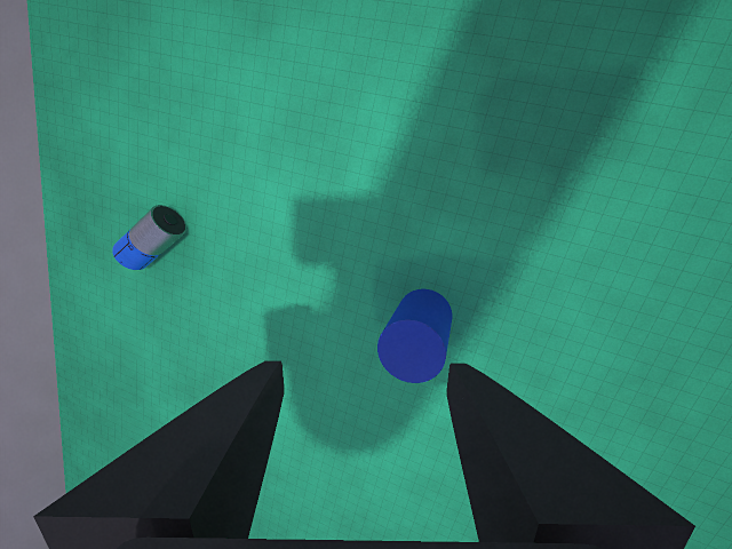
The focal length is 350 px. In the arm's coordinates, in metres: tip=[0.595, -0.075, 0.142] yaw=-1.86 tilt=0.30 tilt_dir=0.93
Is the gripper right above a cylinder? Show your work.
Cylinder: at (416, 336)
Where the gripper would land: (393, 326)
Gap right in the picture ≈ 0.012 m
Gap up in the picture ≈ -0.004 m
Picture right, in the arm's axes = (cos(yaw), sin(yaw)) = (cos(-1.86), sin(-1.86)) = (-0.285, -0.958)
Picture up, in the arm's axes = (-sin(yaw), cos(yaw)) = (0.958, -0.285)
Move = gap right · picture right + gap up · picture up = 0.012 · (-0.285, -0.958) + (-0.004) · (0.958, -0.285) = (-0.007, -0.010) m
New position = tip + move = (0.595, -0.075) + (-0.007, -0.010) = (0.588, -0.085) m
Length of the move = √((-0.007)² + (-0.010)²) = 0.012 m
Lined up (within 0.02 m)? 0.012 < 0.02, so yes
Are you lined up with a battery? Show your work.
Battery: at (149, 237)
Where the gripper would land: (393, 326)
Gap right in the picture ≈ -0.179 m
Gap up in the picture ≈ 0.029 m
Picture right, in the arm's axes = (cos(yaw), sin(yaw)) = (cos(-1.86), sin(-1.86)) = (-0.285, -0.958)
Picture up, in the arm's axes = (-sin(yaw), cos(yaw)) = (0.958, -0.285)
Move = gap right · picture right + gap up · picture up = -0.179 · (-0.285, -0.958) + 0.029 · (0.958, -0.285) = (0.079, 0.163) m
New position = tip + move = (0.595, -0.075) + (0.079, 0.163) = (0.674, 0.088) m
Length of the move = √(0.079² + 0.163²) = 0.181 m
Lined up (within 0.02 m)? 0.181 ≥ 0.02, so no
